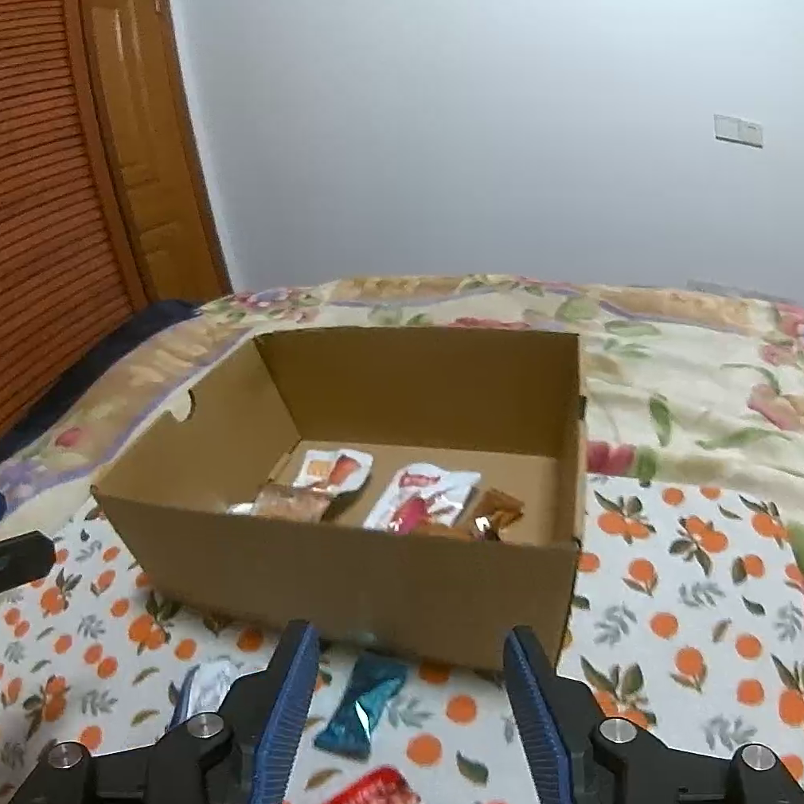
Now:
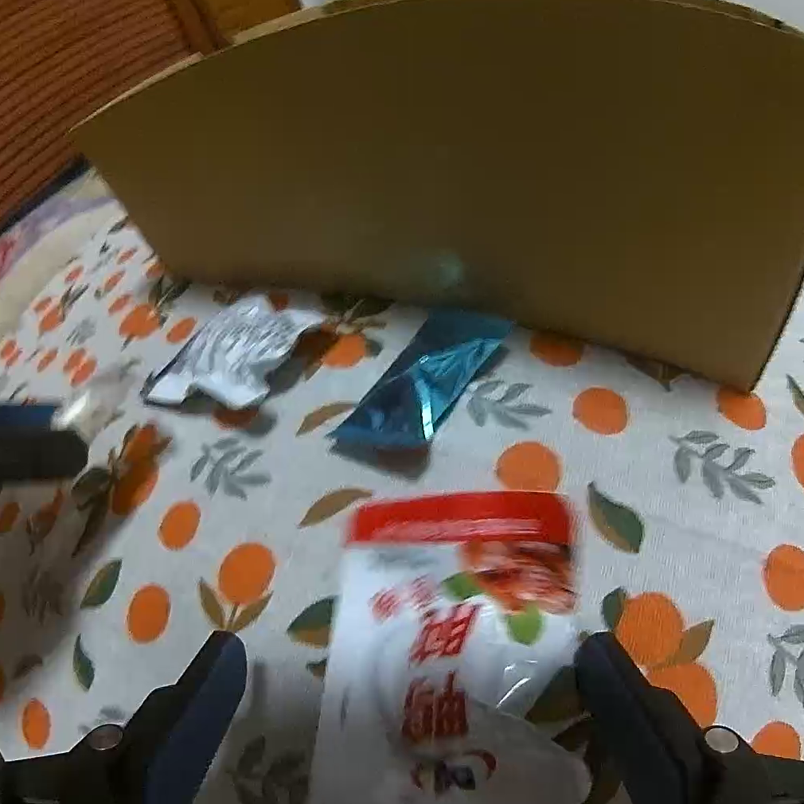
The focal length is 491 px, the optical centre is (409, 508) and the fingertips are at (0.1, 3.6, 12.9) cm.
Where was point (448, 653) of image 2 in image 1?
out of view
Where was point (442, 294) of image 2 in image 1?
[364, 645]
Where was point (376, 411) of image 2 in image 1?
[337, 726]
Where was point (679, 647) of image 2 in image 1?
out of view
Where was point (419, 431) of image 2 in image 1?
[363, 738]
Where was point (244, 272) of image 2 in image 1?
[229, 611]
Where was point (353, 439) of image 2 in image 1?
[328, 743]
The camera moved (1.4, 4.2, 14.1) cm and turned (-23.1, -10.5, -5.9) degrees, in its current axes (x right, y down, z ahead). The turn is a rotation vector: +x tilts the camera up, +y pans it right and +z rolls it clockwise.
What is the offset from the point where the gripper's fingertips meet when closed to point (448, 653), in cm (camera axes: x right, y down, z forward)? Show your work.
Same point in image 1: out of view, so can't triangulate
Estimated depth ≈ 10.8 cm
Right of the camera = (x − centre x) × depth / focal length = (448 − 409) × 10.8 / 491 = 0.9 cm
Down from the camera = (y − centre y) × depth / focal length = (653 − 508) × 10.8 / 491 = 3.2 cm
From the fingertips = (right, down, depth) − fingertips = (0.9, 3.2, 10.8) − (0.1, 3.6, 12.9) = (0.8, -0.4, -2.1) cm
If I closed now, would that point be between the fingertips? yes
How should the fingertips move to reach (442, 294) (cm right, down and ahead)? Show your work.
Same point in image 1: (364, 645)
Lens distortion: too large to triangulate
Estimated depth ≈ 17.6 cm
Right of the camera ≈ 1.3 cm
Down from the camera ≈ -8.2 cm
From the fingertips = (right, down, depth) − fingertips = (1.3, -8.2, 17.6) − (0.1, 3.6, 12.9) = (1.2, -11.8, 4.7) cm
If I closed now, would that point be between the fingertips? no
